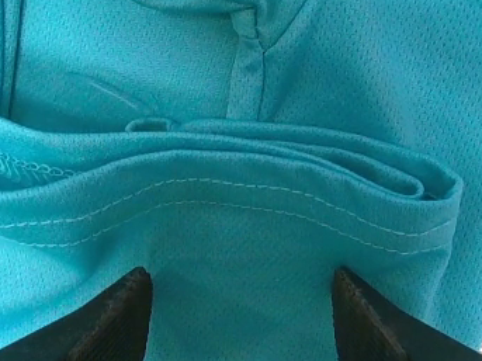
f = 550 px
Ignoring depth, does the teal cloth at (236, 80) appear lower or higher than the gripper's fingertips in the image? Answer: higher
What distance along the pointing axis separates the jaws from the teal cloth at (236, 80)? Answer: 3.0 cm
